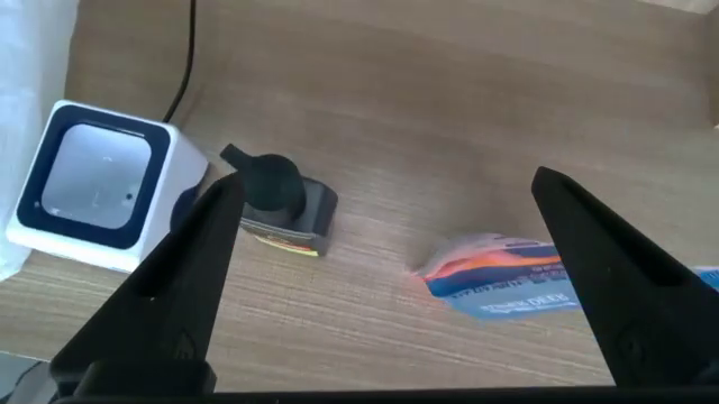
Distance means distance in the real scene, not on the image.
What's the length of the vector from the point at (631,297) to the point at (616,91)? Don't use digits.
sixteen inches
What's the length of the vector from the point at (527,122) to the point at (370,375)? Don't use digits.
eleven inches
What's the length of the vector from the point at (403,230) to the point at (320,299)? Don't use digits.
four inches
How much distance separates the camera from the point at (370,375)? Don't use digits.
twelve inches
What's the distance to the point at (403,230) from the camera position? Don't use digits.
thirteen inches
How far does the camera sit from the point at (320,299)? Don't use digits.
twelve inches
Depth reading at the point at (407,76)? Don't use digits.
fifteen inches
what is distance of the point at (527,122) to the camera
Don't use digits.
fifteen inches
